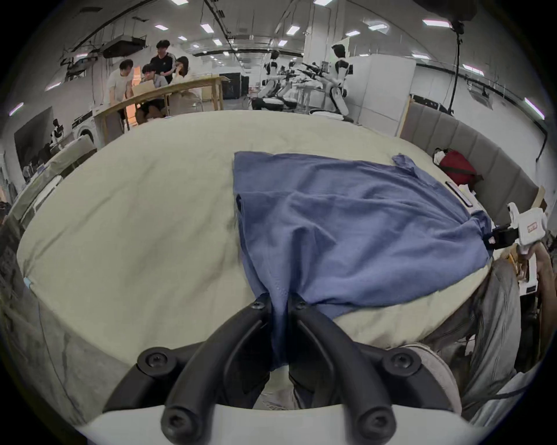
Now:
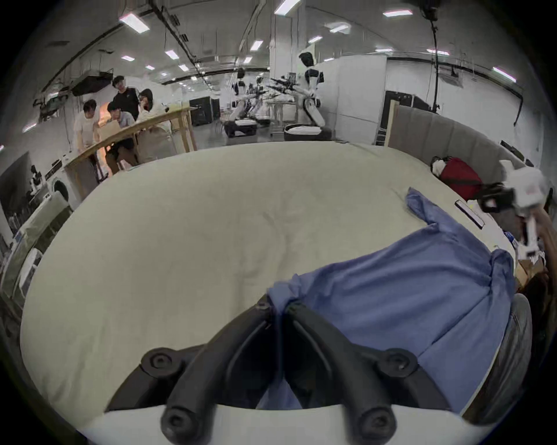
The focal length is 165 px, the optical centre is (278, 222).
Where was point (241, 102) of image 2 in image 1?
[271, 81]
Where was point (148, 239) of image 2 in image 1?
[196, 140]
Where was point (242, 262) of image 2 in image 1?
[263, 148]
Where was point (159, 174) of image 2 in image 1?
[199, 119]
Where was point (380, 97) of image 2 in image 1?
[404, 98]
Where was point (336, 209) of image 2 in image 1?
[332, 144]
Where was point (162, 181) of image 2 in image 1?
[202, 121]
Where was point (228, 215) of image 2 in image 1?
[256, 134]
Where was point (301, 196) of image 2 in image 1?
[309, 135]
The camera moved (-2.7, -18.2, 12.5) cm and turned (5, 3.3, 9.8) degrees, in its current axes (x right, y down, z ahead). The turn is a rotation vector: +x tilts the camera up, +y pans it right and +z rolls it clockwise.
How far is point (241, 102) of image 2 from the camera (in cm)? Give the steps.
In image 1: (271, 81)
Lens distortion: too large to triangulate
Estimated depth ≈ 283.8 cm
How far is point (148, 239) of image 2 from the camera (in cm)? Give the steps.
In image 1: (196, 140)
Lens distortion: too large to triangulate
Estimated depth ≈ 25.5 cm
